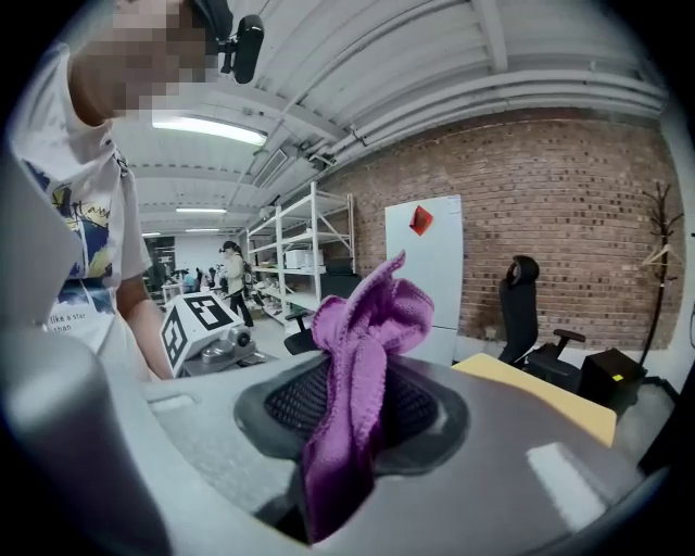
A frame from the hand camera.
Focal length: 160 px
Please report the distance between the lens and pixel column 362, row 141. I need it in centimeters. 154.6 centimeters.
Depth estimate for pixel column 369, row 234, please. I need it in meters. 1.969 meters.
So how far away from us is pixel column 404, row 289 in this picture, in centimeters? 10.8 centimeters.
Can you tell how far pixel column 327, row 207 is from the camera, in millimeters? 2148 millimeters.
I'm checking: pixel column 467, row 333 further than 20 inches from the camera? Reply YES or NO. YES.
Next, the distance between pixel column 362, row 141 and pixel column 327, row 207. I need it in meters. 0.947 meters.
